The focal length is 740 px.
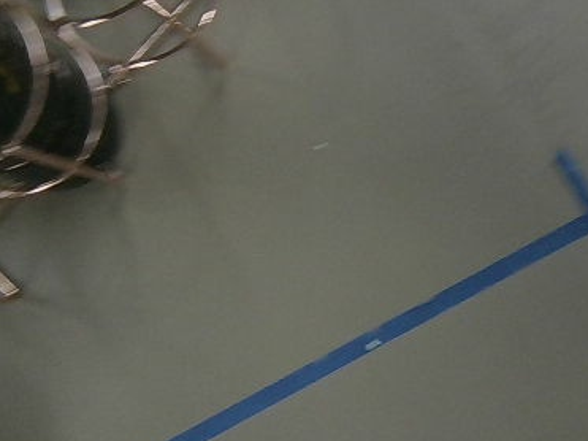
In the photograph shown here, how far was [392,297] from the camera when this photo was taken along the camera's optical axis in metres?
0.385

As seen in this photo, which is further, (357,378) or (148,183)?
(148,183)

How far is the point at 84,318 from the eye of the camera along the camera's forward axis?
40.9 centimetres

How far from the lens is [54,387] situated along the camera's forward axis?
408 millimetres

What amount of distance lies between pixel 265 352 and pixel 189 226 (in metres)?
0.079

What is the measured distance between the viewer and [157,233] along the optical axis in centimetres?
40.7

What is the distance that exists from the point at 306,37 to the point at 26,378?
0.240 meters

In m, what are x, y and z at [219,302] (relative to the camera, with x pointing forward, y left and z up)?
(0.399, 0.040, -0.043)

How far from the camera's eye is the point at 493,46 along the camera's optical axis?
389mm

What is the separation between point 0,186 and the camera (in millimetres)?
373

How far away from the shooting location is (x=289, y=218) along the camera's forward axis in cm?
39.7

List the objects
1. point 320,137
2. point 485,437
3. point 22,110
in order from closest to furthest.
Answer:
point 22,110 → point 485,437 → point 320,137

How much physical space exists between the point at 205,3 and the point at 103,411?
0.752 feet

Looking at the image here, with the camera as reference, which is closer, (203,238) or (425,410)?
(425,410)

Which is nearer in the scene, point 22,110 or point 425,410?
point 22,110

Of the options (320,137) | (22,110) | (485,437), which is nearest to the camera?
(22,110)

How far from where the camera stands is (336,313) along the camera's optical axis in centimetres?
38.9

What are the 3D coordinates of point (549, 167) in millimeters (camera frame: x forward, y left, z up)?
(379, -133, 28)

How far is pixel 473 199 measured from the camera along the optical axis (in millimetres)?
384

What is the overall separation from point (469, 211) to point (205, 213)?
0.465 feet

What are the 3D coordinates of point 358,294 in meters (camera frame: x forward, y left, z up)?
(0.388, -0.034, -0.039)

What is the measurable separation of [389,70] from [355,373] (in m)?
0.162

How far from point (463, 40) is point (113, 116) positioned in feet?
0.650
